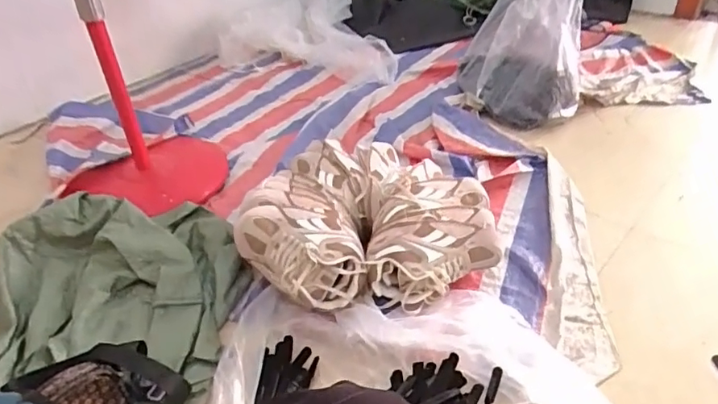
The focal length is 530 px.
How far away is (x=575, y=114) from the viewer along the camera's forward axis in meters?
1.492

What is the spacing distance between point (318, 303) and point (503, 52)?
96.6cm

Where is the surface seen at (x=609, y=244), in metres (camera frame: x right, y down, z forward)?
(0.509, 0.087, 1.068)

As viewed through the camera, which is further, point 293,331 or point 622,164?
point 622,164

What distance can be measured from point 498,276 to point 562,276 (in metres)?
0.120

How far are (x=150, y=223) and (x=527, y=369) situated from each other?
2.642 feet

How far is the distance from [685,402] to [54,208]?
4.070 feet

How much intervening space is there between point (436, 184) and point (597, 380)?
446mm

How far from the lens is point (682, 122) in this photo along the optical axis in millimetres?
1417

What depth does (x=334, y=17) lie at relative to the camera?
7.761ft

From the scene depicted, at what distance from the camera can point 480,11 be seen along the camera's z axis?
2.154 m

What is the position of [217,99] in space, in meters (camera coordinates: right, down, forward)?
(-0.526, -0.378, 2.010)

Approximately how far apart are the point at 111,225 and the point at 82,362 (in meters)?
0.363

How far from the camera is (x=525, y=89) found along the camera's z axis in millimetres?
1465

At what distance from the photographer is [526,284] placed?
3.349ft

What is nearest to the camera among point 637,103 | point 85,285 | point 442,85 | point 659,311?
point 659,311

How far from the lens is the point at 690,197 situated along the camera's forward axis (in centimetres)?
116.7

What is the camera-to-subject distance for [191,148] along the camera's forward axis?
1599 millimetres

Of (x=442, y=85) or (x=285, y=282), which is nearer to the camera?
(x=285, y=282)

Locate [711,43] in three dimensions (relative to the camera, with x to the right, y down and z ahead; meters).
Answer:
(1.295, -0.582, 1.959)

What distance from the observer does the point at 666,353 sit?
2.817ft

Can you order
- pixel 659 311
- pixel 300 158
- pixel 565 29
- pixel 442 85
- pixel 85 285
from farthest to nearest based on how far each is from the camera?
pixel 442 85 > pixel 565 29 > pixel 300 158 > pixel 85 285 > pixel 659 311

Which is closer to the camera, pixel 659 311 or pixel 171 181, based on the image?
pixel 659 311
